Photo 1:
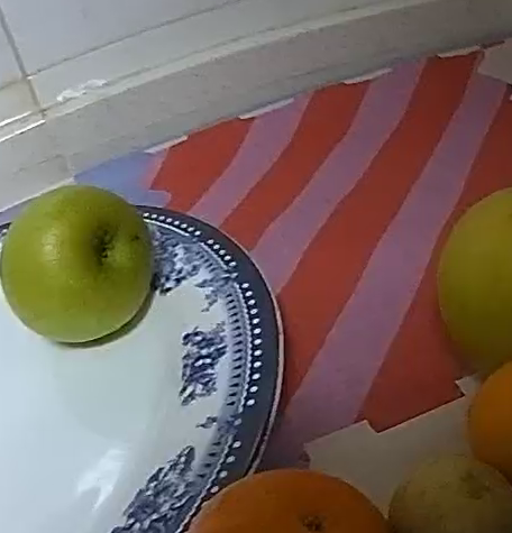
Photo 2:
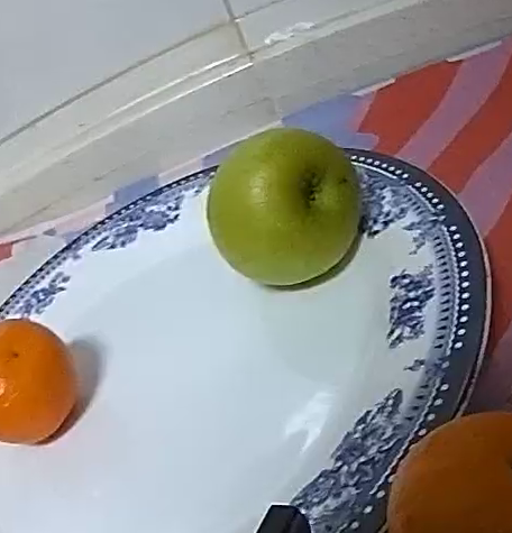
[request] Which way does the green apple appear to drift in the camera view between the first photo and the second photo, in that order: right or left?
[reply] Right
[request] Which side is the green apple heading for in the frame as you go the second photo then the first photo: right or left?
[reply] Left
